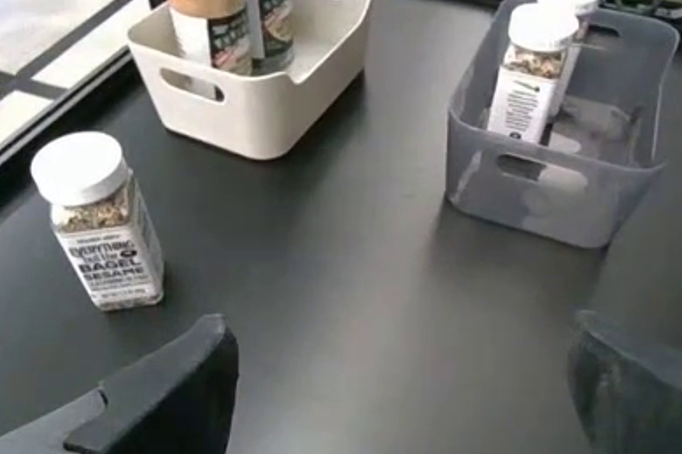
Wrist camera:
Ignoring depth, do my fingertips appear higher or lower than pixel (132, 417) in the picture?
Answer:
higher
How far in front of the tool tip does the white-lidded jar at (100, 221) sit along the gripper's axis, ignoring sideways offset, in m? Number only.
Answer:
0.194
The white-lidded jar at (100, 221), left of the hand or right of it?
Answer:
left
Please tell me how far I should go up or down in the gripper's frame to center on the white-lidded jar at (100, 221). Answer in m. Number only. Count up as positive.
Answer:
-0.037
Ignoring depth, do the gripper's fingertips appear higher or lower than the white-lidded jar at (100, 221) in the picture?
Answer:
lower
